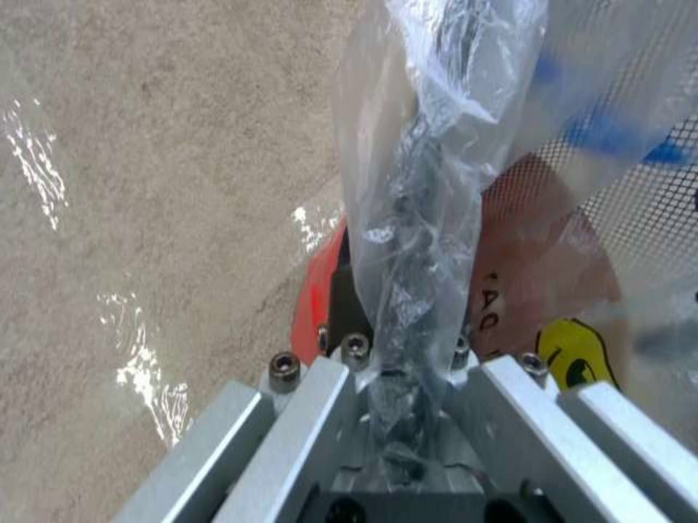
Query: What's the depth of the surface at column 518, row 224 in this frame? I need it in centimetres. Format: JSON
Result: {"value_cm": 20.9}
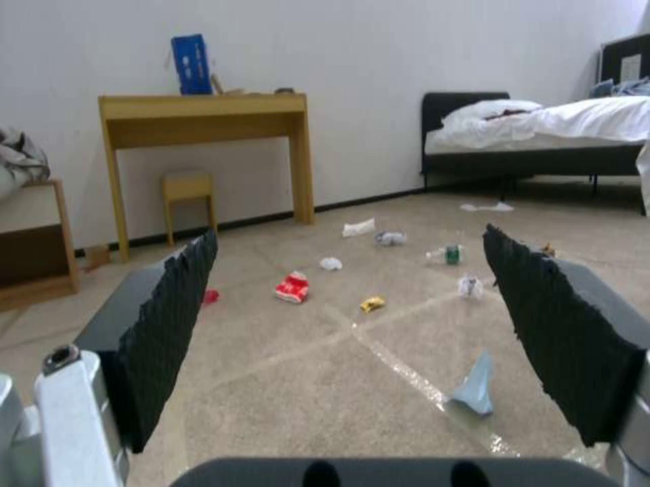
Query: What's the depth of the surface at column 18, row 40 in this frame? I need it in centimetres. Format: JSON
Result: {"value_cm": 212.1}
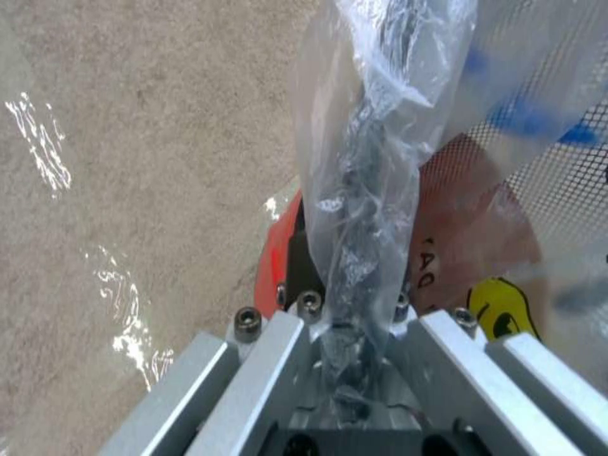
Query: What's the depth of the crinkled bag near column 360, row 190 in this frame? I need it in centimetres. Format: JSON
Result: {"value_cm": 9.4}
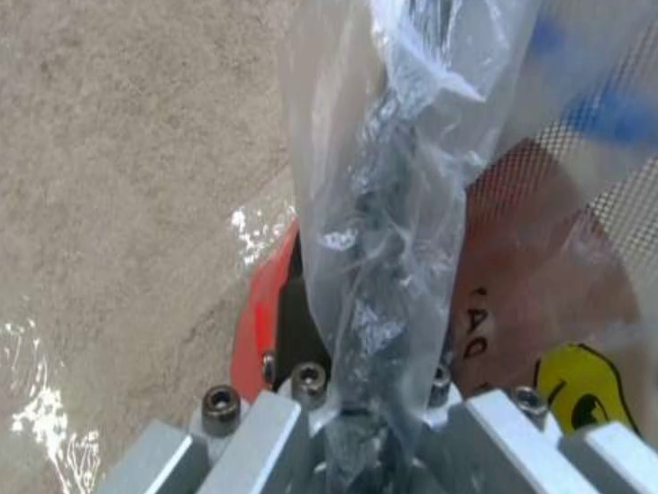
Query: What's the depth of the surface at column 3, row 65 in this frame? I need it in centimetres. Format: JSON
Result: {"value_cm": 40.7}
